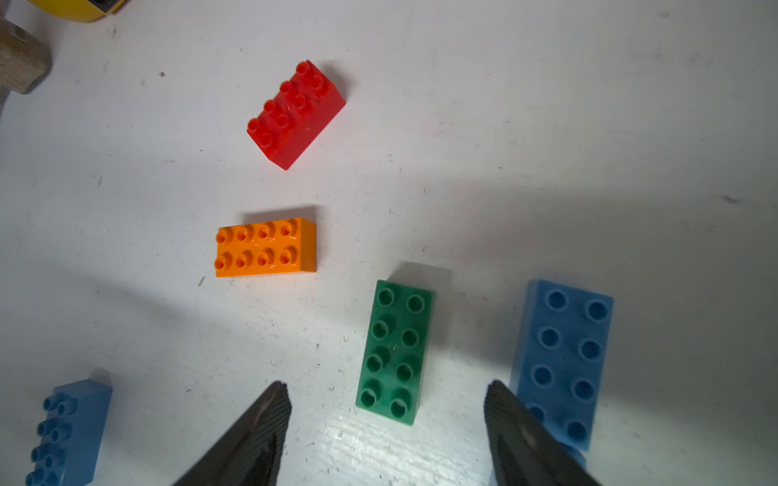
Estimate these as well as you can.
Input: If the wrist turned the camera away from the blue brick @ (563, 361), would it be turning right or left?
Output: Left
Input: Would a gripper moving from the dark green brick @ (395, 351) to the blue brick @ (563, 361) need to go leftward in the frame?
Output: No
